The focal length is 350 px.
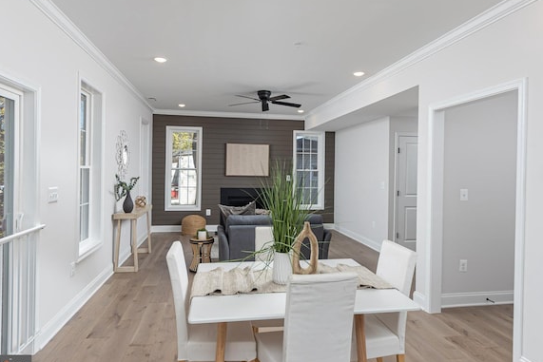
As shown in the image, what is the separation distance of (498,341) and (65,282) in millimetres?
3806

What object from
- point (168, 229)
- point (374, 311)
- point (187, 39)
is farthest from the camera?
point (168, 229)

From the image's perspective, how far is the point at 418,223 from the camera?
12.3 feet

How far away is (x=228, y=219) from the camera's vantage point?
4345 millimetres

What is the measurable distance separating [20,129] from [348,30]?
2.78 metres

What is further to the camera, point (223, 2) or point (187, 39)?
point (187, 39)

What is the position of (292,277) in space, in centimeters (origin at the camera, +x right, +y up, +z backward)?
(9, -43, -160)

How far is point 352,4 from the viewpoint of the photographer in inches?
105

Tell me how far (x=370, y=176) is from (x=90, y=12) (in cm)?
527

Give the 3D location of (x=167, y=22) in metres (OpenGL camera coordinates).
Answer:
(-0.90, 1.38, -3.04)

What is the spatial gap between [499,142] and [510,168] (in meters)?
0.33

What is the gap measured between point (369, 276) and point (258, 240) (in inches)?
37.9

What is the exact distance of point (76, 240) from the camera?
3443mm

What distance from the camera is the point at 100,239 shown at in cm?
420

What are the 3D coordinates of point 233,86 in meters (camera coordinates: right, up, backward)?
(-0.59, 1.45, -5.43)

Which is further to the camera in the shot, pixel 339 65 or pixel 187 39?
pixel 339 65

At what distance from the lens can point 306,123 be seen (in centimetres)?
822

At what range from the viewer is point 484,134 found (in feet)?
12.6

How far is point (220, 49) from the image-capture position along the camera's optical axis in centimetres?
374

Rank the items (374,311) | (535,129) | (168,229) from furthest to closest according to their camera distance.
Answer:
1. (168,229)
2. (535,129)
3. (374,311)

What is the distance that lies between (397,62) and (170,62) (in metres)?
2.65

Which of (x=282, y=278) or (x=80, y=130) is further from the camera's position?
(x=80, y=130)

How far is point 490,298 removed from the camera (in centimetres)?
388
